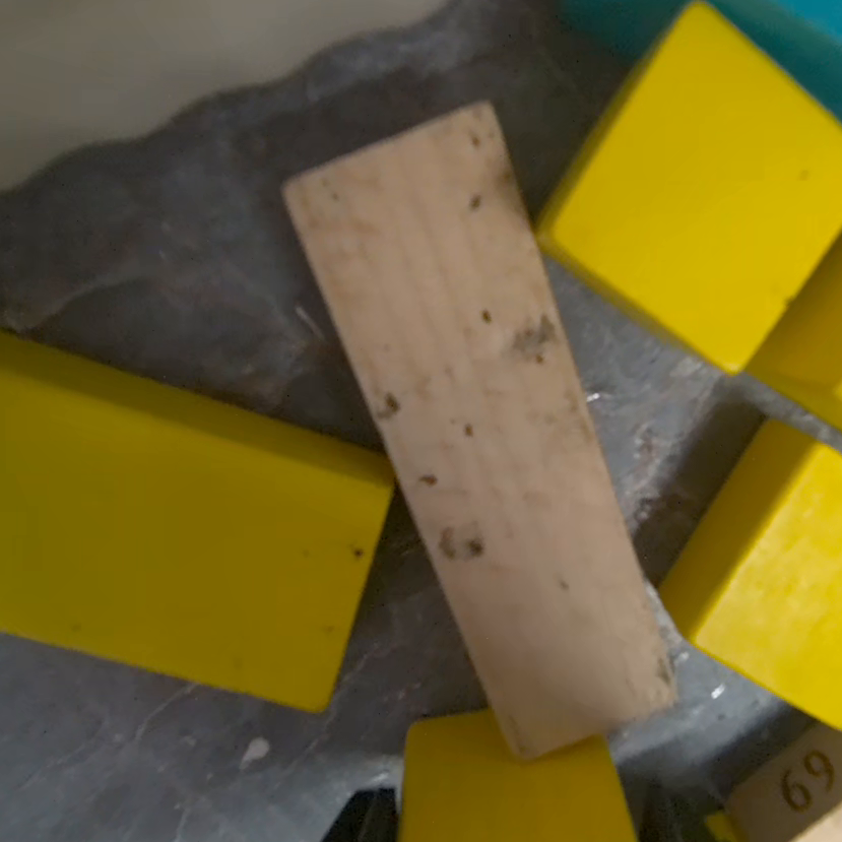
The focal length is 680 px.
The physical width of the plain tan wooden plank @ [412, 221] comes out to 2.4 cm.
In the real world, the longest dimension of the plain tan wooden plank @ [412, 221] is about 7.4 cm.
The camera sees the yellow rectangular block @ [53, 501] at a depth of 7.7 cm.
